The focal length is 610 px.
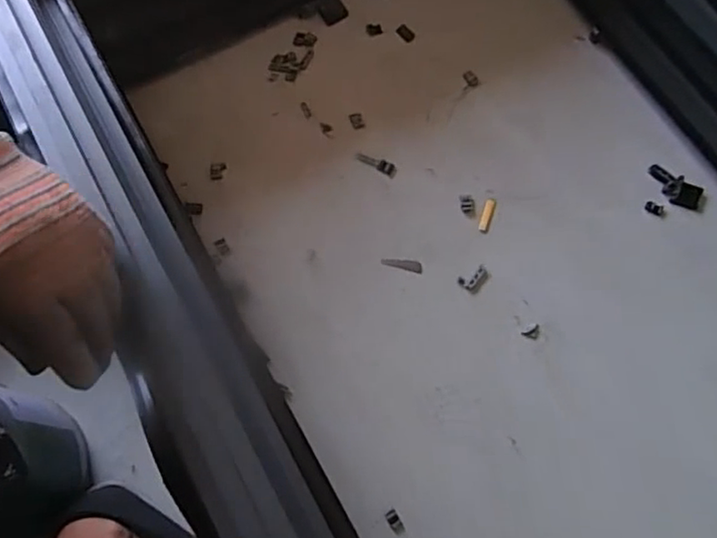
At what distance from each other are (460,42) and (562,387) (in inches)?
15.53

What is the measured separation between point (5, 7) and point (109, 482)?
0.39 meters

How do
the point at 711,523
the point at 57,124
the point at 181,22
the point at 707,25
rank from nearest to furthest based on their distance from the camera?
the point at 57,124 < the point at 711,523 < the point at 707,25 < the point at 181,22

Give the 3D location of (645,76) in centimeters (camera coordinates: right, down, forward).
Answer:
(31.9, -21.4, 68.9)

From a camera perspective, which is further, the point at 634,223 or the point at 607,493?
the point at 634,223

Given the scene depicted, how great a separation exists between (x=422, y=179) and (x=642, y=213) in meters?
0.23

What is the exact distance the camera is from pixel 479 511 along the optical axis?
0.55 m

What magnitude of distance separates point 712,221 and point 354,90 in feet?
1.30

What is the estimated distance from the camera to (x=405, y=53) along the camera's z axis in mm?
696

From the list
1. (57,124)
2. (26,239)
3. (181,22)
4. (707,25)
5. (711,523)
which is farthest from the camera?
(181,22)

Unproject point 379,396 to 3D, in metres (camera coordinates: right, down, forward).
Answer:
(0.019, 0.120, 0.576)

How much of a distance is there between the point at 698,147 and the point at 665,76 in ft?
0.28

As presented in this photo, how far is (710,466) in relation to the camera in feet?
1.83

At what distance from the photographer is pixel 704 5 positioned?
23.29 inches

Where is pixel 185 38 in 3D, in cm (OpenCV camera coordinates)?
(-19.3, -25.6, 67.6)

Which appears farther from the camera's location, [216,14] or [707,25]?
[216,14]

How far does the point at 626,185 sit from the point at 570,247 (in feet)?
0.32

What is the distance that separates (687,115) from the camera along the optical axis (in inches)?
26.12

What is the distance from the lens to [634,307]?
602 mm

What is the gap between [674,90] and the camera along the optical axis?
0.67m

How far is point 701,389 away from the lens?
0.58 meters

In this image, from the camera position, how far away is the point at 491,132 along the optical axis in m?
0.67

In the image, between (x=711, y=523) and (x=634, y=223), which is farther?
(x=634, y=223)
